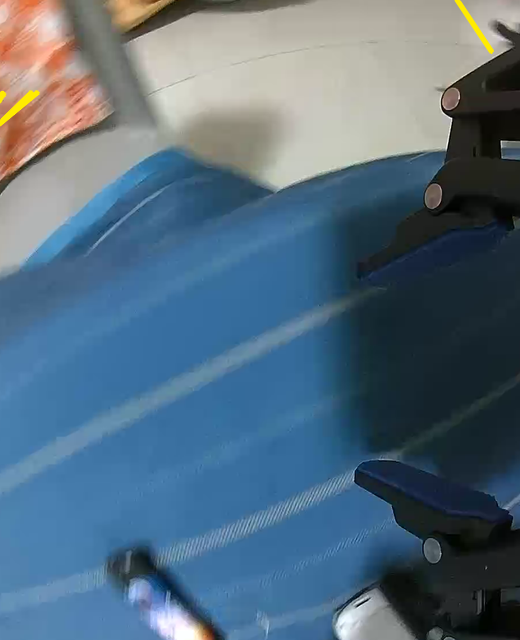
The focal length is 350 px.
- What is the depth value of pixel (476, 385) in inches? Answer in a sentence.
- The camera is 5.7 inches from pixel (476, 385).
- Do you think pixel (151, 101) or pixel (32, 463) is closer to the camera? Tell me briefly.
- Pixel (32, 463), I think.
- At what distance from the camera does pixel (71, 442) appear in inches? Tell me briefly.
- Approximately 5.4 inches.
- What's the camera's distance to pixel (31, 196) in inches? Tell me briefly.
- Around 17.0 inches.
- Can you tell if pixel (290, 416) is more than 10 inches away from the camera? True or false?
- false
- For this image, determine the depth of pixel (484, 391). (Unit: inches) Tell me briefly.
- 5.7 inches from the camera.
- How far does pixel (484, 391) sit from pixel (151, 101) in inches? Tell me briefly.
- Roughly 19.5 inches in a straight line.
